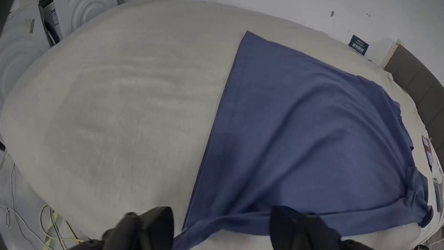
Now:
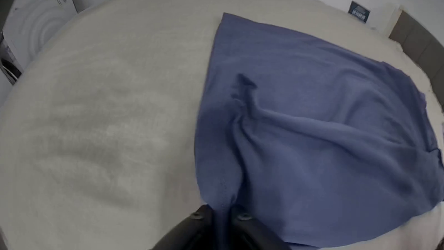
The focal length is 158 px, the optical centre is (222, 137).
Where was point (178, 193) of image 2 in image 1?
[219, 97]
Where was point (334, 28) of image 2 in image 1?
[325, 52]
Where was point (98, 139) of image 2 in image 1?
[170, 73]
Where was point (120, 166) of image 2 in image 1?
[186, 84]
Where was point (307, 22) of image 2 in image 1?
[304, 45]
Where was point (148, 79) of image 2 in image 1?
[202, 54]
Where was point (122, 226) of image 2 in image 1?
[183, 107]
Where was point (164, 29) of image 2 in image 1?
[208, 33]
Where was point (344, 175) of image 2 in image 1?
[310, 115]
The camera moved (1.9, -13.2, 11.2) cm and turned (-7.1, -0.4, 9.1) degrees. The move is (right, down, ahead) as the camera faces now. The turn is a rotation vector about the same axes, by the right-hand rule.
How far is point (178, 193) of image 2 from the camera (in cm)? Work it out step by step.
Match in image 1: (219, 97)
Lens distortion: small
Corrected for the turn = (219, 97) rotated by (7.1, 0.4, -9.1) degrees = (212, 76)
Parallax in y = 76 - 193 = -117 px
Pixels from centre = 76 - 137 = -61 px
Depth = (focal length * move down - pixels from centre * move ahead) / parallax = (158 * (-13.2) - (-61) * 11.2) / (-117) = (-2085.6 - (-683.2)) / (-117) = -1402.4 / (-117) = 12.0 cm
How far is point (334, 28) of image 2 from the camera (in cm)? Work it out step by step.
Match in image 1: (325, 52)
Lens distortion: too large to triangulate
Estimated depth ≈ 31.0 cm
